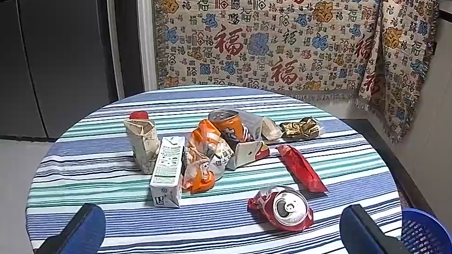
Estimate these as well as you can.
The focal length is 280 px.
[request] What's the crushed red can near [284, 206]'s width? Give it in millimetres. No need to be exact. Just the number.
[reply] 52
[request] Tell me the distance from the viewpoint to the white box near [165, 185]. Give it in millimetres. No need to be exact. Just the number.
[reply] 356
